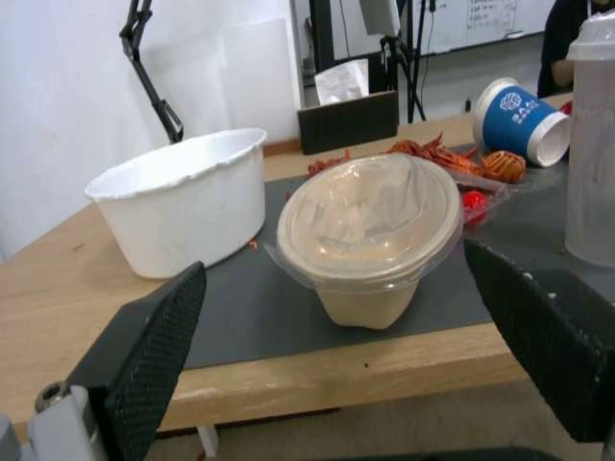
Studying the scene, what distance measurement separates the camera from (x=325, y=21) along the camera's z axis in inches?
34.57

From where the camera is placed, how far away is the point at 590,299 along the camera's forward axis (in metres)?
0.07

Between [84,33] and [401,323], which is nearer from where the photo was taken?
[401,323]

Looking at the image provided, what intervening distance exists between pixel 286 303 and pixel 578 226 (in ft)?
0.84

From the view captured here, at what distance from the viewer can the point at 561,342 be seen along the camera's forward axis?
2.86 inches

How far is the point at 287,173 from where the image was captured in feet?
2.07

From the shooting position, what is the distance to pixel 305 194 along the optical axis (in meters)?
0.30

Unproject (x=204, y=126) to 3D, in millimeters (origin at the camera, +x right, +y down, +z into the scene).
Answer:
(-266, -208, 811)

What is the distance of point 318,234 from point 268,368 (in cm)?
8.4

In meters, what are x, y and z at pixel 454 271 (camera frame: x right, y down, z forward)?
(0.134, 0.026, 0.282)

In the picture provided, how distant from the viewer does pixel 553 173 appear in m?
0.41

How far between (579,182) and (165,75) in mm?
817

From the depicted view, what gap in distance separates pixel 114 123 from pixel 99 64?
108 mm

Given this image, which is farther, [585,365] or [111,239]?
[111,239]

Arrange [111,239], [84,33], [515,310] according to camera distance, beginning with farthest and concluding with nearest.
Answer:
[84,33] → [111,239] → [515,310]

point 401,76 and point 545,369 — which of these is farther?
point 401,76

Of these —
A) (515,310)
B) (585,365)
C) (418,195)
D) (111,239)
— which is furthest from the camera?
(111,239)

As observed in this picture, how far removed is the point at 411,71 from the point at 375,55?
451 millimetres

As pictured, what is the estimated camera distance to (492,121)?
475 mm

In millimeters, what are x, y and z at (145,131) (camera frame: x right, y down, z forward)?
(-418, -198, 806)

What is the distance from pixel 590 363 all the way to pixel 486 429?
1143mm

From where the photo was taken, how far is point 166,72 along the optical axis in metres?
0.77

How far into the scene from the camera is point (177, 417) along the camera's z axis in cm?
22.8
